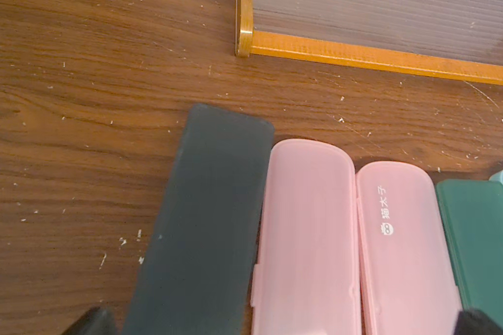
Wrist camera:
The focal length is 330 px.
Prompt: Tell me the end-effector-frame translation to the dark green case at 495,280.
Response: Move the gripper 0.163 m to the right, 0.136 m down and 0.123 m forward.

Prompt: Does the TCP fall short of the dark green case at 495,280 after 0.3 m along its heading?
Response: no

